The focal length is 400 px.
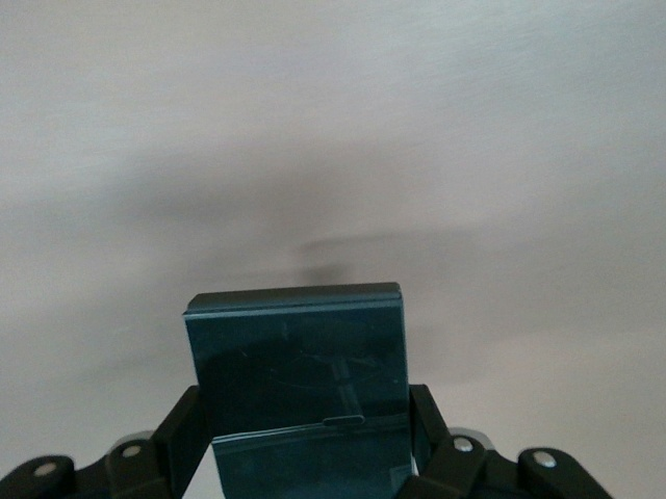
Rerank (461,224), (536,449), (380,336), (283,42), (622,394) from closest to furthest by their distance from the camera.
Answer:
(536,449), (380,336), (283,42), (461,224), (622,394)

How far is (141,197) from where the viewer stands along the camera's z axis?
18.2 centimetres

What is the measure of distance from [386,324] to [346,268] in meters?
0.067

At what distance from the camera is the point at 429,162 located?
0.572 ft

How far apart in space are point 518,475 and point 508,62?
0.147m

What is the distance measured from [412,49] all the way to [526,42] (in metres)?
0.045

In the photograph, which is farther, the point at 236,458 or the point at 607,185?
the point at 607,185

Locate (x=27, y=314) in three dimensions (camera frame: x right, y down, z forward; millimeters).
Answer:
(-157, 32, 203)

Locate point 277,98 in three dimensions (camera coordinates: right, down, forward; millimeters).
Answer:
(-24, -64, 167)

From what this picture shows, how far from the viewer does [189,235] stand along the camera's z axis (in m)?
0.187

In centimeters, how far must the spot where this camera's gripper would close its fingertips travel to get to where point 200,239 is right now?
8.7

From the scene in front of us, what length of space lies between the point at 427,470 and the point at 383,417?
0.042 metres

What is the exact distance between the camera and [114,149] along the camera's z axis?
17.5 centimetres

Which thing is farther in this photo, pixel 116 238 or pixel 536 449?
pixel 116 238

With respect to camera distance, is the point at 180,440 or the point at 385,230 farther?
the point at 385,230

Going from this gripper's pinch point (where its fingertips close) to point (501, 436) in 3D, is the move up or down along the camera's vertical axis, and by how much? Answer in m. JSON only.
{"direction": "down", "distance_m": 0.044}

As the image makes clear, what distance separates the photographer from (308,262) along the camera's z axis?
19.1 cm

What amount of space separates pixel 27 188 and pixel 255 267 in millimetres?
109

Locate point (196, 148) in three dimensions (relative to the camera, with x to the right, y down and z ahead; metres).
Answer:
(-0.060, -0.045, 0.174)

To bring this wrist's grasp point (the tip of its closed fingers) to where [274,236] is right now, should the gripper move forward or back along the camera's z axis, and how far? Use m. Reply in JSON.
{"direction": "forward", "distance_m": 0.023}

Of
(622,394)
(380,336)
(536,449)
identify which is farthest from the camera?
(622,394)

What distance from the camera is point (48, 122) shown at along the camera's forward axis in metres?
0.172

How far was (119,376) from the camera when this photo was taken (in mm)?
214

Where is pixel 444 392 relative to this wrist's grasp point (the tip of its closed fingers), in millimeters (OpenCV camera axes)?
(69, 16, 50)

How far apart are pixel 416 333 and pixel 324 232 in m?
0.070

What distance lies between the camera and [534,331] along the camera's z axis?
0.659 feet

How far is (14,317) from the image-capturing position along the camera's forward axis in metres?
0.203
